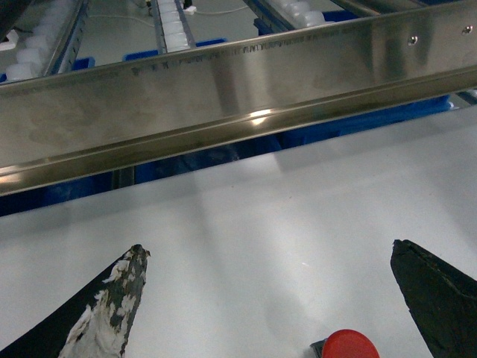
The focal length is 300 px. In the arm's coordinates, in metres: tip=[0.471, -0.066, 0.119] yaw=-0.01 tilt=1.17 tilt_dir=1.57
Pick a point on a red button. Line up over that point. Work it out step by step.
Red button: pixel (346, 343)
Going straight down, the gripper lands at: (264, 348)
Error right in the picture ≈ 0.053 m
Error up in the picture ≈ -0.008 m
Picture right, in the arm's axes = (cos(yaw), sin(yaw)) = (cos(-0.01), sin(-0.01)) = (1.000, -0.010)
Picture up, in the arm's axes = (-sin(yaw), cos(yaw)) = (0.010, 1.000)
Move = error right × picture right + error up × picture up = 0.053 × (1.000, -0.010) + (-0.008) × (0.010, 1.000) = (0.053, -0.009) m
New position = tip + move = (0.471, -0.066) + (0.053, -0.009) = (0.524, -0.075) m
Length of the move = √(0.053² + (-0.009)²) = 0.054 m
Lined up to begin with (within 0.02 m)? 0.054 ≥ 0.02, so no
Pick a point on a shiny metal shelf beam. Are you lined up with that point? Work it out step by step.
Shiny metal shelf beam: pixel (112, 117)
Going straight down, the gripper lands at: (264, 348)
Error right in the picture ≈ -0.111 m
Error up in the picture ≈ 0.143 m
Picture right, in the arm's axes = (cos(yaw), sin(yaw)) = (cos(-0.01), sin(-0.01)) = (1.000, -0.010)
Picture up, in the arm's axes = (-sin(yaw), cos(yaw)) = (0.010, 1.000)
Move = error right × picture right + error up × picture up = -0.111 × (1.000, -0.010) + 0.143 × (0.010, 1.000) = (-0.110, 0.144) m
New position = tip + move = (0.471, -0.066) + (-0.110, 0.144) = (0.361, 0.078) m
Length of the move = √((-0.110)² + 0.144²) = 0.181 m
Lined up (within 0.02 m)? 0.181 ≥ 0.02, so no
